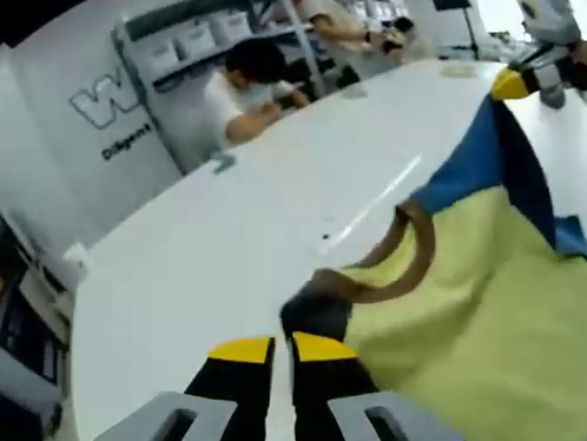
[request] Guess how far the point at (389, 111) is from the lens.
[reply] 668 mm
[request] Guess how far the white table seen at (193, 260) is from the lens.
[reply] 397 mm
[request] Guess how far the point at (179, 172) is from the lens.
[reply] 2305 mm
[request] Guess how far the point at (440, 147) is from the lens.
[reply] 431 mm
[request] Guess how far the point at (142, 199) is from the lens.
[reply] 2120 mm
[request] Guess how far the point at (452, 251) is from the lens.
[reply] 178 mm
